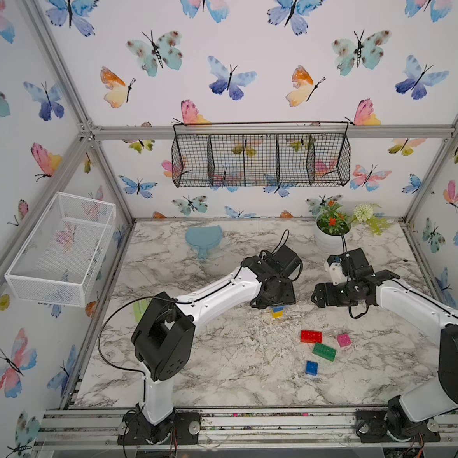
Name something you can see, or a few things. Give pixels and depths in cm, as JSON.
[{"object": "pink small lego brick", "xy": [344, 340], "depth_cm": 88.6}, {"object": "blue small lego brick", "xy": [311, 368], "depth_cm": 83.7}, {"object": "potted plant white pot", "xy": [333, 226], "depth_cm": 101.6}, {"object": "green lego brick", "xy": [327, 353], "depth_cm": 86.4}]
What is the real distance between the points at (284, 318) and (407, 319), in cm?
44.1
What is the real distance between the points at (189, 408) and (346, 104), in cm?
100.1
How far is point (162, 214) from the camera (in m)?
1.263
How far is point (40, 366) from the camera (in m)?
0.751
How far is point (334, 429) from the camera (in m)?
0.762
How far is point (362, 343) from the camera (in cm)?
89.9
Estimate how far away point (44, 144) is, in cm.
78.4
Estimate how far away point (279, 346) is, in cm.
89.4
